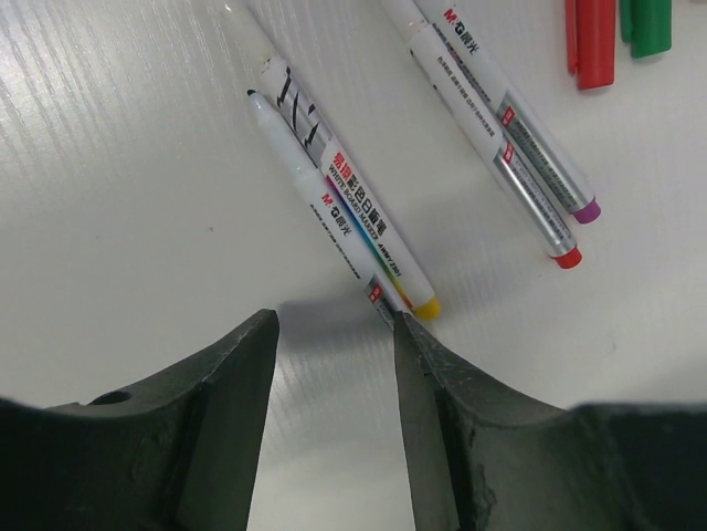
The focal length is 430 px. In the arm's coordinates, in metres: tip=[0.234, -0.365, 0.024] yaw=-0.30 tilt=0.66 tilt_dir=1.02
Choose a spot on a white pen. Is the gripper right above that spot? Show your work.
White pen: pixel (558, 170)
Where the gripper would land: (350, 312)
Error right in the image: about 0.071 m
Error up in the image: about 0.050 m
Image right, in the arm's axes = (cos(yaw), sin(yaw)) = (cos(-0.30), sin(-0.30)) = (0.955, -0.296)
Image up, in the arm's axes = (-sin(yaw), cos(yaw)) = (0.296, 0.955)
Move = error right * image right + error up * image up = 0.071 * (0.955, -0.296) + 0.050 * (0.296, 0.955) = (0.083, 0.027) m
New position = tip + move = (0.234, -0.365) + (0.083, 0.027) = (0.317, -0.338) m
Distance to move = sqrt(0.083^2 + 0.027^2) = 0.087 m
Lined up (within 0.02 m)? 0.087 >= 0.02, so no
